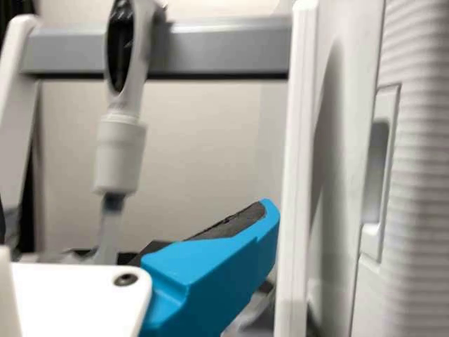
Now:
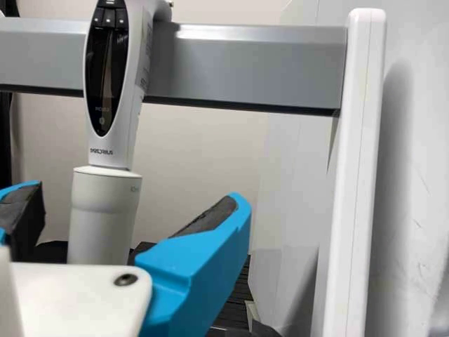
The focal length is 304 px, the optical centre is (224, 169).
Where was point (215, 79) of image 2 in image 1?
[198, 59]
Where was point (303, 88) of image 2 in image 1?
[262, 60]
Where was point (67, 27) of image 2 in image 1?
[90, 32]
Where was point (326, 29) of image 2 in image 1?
[277, 18]
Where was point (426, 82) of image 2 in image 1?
[348, 48]
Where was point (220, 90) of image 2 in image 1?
[202, 67]
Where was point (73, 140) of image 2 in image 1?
[89, 156]
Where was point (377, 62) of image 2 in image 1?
[313, 37]
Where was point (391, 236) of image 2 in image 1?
[335, 167]
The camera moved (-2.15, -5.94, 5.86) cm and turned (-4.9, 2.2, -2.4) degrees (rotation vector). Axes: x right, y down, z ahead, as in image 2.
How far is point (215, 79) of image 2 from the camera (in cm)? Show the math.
Same point in image 1: (198, 59)
Lens distortion: small
Corrected for the turn = (198, 59) rotated by (4.9, -2.2, 2.4) degrees = (190, 27)
Parallax in y = 27 - 79 = -52 px
Pixels from centre = 27 - 169 = -142 px
Depth = (focal length * move down - pixels from centre * move ahead) / parallax = (304 * (-5.94) - (-142) * 5.86) / (-52) = (-1805.76 - (-832.12)) / (-52) = -973.64 / (-52) = 18.7 cm
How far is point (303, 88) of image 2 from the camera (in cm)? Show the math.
Same point in image 1: (262, 60)
Lens distortion: small
Corrected for the turn = (262, 60) rotated by (4.9, -2.2, 2.4) degrees = (257, 32)
Parallax in y = 32 - 88 = -56 px
Pixels from centre = 32 - 169 = -137 px
Depth = (focal length * move down - pixels from centre * move ahead) / parallax = (304 * (-5.94) - (-137) * 5.86) / (-56) = (-1805.76 - (-802.82)) / (-56) = -1002.94 / (-56) = 17.9 cm
